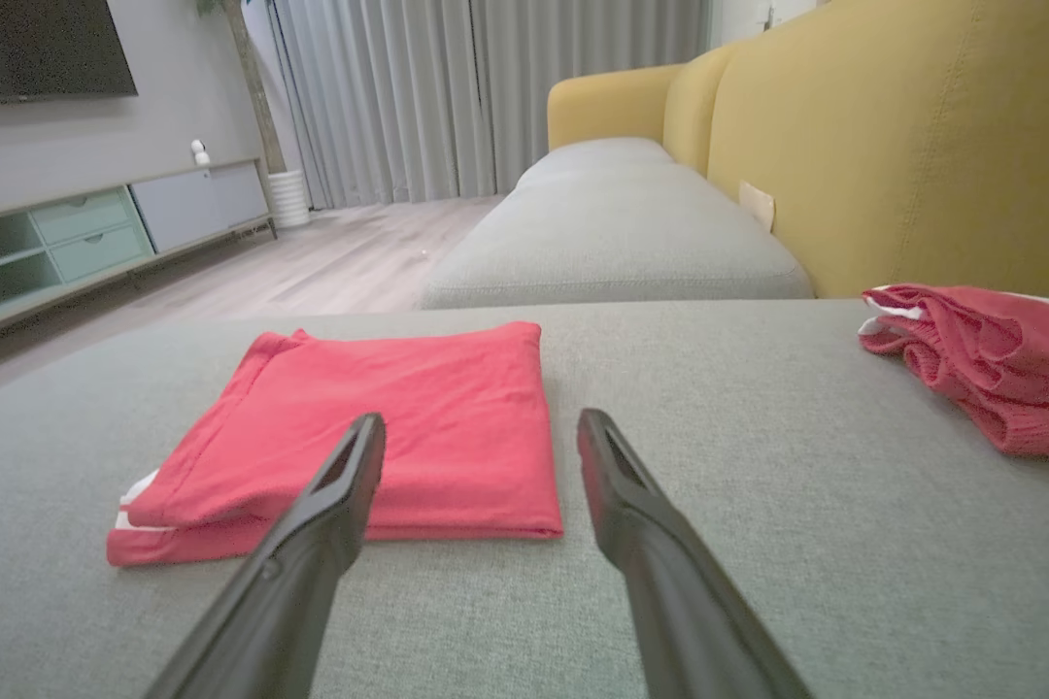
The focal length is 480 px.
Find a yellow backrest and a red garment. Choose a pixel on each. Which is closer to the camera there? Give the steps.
Yellow backrest: at (903, 117), depth ≈ 47.0 cm
Red garment: at (998, 348), depth ≈ 21.8 cm
Compare the depths: 21.8 < 47.0
Closer: red garment
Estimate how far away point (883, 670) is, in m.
0.156
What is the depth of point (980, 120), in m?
0.418
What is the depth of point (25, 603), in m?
0.230
